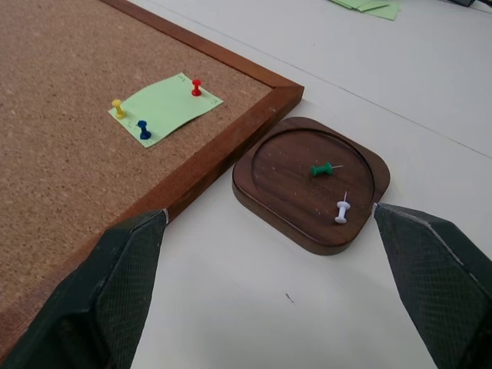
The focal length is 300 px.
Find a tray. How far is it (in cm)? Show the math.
Location: (311, 183)
Opposite edges: (257, 143), (367, 220)
Apparent size = √((367 − 257)² + (220 − 143)²) = 134 px
Actual size ≈ 8.8 cm
Depth = focal length × actual size ÷ apparent size = 300 × 8.8 ÷ 134 = 19.7 cm
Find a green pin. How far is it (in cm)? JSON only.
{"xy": [320, 169], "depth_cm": 20.2}
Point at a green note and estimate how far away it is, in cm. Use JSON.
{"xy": [164, 108], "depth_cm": 23.0}
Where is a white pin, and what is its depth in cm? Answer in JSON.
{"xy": [340, 210], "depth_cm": 18.4}
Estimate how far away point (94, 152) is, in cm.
20.3
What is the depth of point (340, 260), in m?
0.180
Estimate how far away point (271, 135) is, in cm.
22.1
